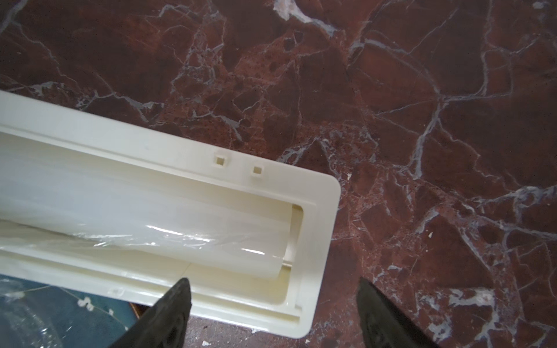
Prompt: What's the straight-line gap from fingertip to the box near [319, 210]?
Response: That's about 46 mm.

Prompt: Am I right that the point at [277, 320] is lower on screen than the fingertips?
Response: Yes.

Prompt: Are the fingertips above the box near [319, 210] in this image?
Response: No.

